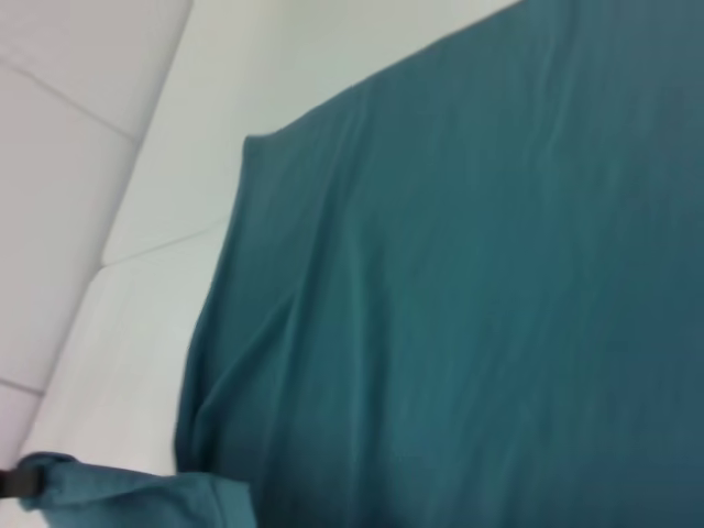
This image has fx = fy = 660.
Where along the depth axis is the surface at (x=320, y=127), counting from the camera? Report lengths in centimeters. 65.3
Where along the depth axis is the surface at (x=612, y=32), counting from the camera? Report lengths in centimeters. 43.2
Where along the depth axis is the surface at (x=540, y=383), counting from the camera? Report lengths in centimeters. 35.4
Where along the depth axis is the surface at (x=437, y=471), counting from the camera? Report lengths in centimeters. 37.7
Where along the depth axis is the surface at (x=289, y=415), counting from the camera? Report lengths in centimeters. 50.4
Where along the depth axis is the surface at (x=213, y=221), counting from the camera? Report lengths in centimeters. 75.3
